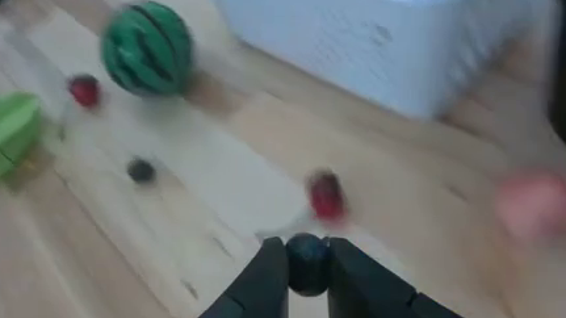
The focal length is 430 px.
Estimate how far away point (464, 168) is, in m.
0.218
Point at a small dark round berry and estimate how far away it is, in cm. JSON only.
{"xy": [309, 252], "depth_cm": 9.9}
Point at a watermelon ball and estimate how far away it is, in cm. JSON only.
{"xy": [146, 40], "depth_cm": 26.6}
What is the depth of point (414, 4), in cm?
17.9
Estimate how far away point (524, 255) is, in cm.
18.8
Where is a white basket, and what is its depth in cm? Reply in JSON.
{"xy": [397, 41], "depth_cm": 20.3}
